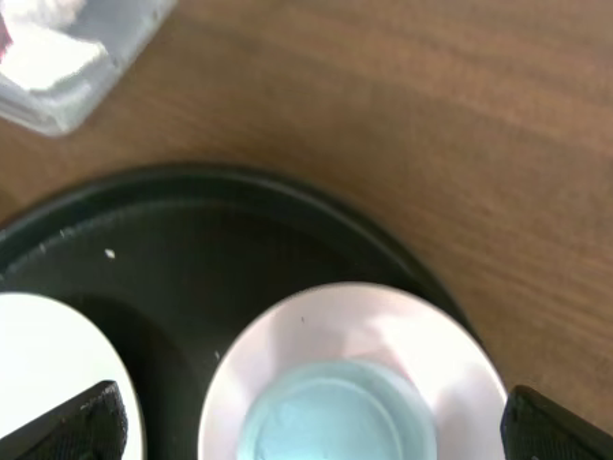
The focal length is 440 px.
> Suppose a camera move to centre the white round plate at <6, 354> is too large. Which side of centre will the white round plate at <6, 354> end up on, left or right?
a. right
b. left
a
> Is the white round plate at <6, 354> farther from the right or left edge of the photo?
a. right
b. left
a
